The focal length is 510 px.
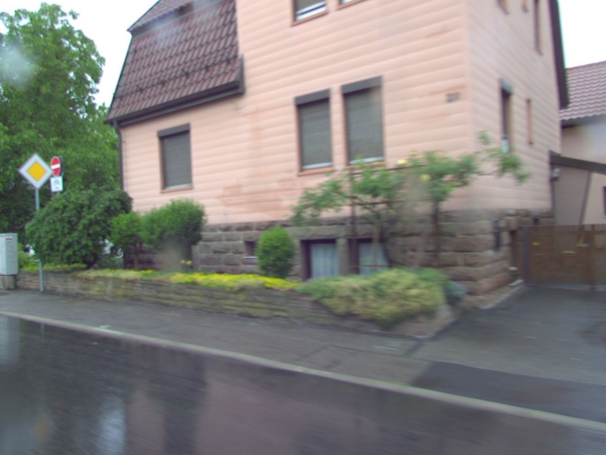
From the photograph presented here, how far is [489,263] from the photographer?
323 inches

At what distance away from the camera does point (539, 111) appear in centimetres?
1251

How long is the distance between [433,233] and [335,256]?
262 cm

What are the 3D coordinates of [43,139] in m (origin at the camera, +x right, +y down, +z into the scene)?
(-10.24, -3.38, 19.00)

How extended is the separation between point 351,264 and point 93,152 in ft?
51.2

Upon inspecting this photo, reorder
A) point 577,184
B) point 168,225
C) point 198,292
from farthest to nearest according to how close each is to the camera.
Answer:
point 577,184, point 168,225, point 198,292

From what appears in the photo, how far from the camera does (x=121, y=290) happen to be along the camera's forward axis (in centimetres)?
954

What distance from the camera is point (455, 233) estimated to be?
8.21 m

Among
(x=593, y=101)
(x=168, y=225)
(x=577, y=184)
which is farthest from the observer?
(x=593, y=101)

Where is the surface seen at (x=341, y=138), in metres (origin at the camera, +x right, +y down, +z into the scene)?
(0.66, -1.54, 9.36)

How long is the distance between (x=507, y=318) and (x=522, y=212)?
339cm

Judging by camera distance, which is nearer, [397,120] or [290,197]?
[397,120]

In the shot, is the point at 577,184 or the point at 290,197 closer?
the point at 290,197

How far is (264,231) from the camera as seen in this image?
10.3m

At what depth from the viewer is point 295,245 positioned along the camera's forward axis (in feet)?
29.0

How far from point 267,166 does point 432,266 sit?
399 centimetres

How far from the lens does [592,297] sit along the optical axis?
9497 mm

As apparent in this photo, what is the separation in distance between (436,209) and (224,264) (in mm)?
5125

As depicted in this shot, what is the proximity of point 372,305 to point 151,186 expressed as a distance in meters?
7.32

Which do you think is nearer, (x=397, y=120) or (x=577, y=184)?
(x=397, y=120)

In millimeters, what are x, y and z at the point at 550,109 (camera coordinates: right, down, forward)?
(5982, -2823, 13698)

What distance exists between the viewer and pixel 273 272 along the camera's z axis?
29.6 ft

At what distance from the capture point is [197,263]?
1129 cm
